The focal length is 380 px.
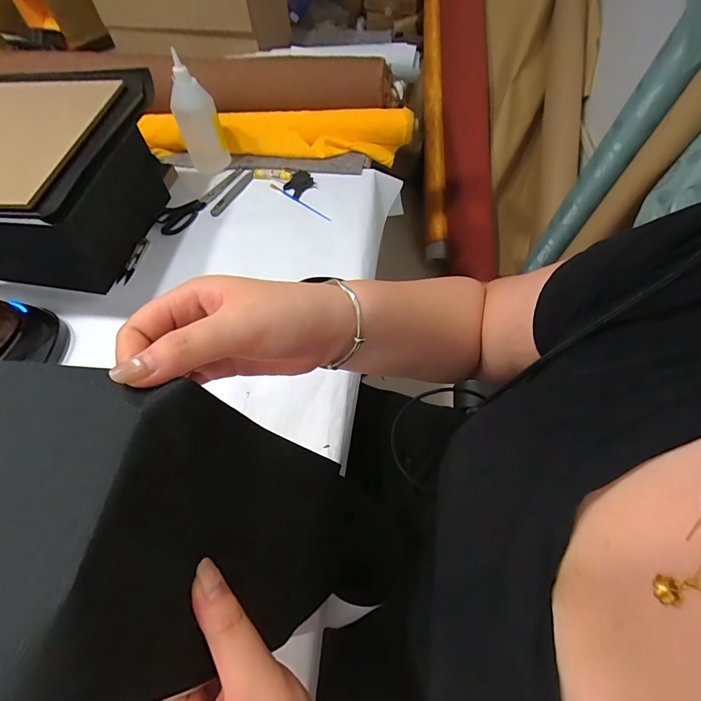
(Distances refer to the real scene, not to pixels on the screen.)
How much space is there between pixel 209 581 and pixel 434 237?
1.48m

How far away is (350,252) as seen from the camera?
2.263 feet

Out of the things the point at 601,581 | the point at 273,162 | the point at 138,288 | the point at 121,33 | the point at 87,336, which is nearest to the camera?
the point at 601,581

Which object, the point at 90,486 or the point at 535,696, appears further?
the point at 535,696

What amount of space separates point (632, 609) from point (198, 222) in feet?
2.49

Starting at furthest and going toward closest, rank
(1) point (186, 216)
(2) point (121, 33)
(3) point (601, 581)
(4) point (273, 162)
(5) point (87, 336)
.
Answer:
1. (2) point (121, 33)
2. (4) point (273, 162)
3. (1) point (186, 216)
4. (5) point (87, 336)
5. (3) point (601, 581)

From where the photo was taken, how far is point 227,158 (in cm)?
78.7

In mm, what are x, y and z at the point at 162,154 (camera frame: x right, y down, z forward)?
(-409, -426, 826)

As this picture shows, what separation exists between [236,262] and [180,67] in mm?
347

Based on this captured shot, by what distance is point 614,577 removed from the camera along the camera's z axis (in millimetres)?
184

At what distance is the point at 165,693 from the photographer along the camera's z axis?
167mm

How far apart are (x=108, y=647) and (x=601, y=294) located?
0.31 metres

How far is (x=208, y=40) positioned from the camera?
916 mm

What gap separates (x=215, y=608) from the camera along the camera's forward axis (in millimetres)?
190

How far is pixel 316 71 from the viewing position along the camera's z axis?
2.568ft

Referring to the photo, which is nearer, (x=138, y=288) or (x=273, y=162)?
(x=138, y=288)

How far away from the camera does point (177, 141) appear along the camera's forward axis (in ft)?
2.65

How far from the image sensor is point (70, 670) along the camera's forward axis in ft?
0.46

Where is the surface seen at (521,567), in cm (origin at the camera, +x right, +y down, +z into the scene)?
(10.4, 13.2, 23.1)

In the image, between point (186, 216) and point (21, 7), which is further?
point (21, 7)

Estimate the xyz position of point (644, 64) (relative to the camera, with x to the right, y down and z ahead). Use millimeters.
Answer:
(964, -937, 1245)

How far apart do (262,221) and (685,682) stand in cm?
72.1

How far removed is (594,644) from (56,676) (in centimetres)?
22.6
